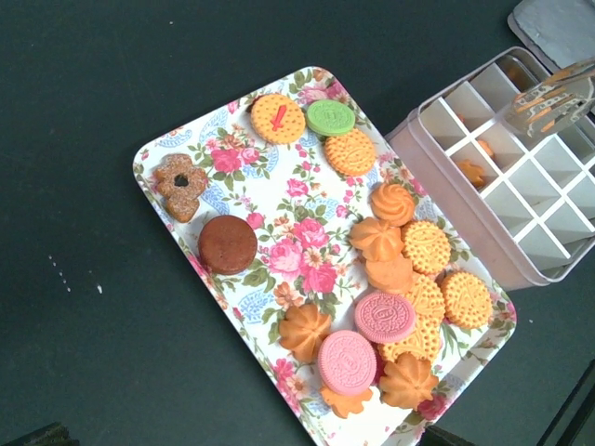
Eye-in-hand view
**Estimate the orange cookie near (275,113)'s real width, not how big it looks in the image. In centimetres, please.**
4.8 centimetres

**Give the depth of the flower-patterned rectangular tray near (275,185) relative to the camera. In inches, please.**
13.5 inches

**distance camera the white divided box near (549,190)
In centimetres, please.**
35.8 centimetres

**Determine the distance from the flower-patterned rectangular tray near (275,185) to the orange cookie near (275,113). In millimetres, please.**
63 millimetres

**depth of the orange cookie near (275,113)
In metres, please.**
0.348 metres

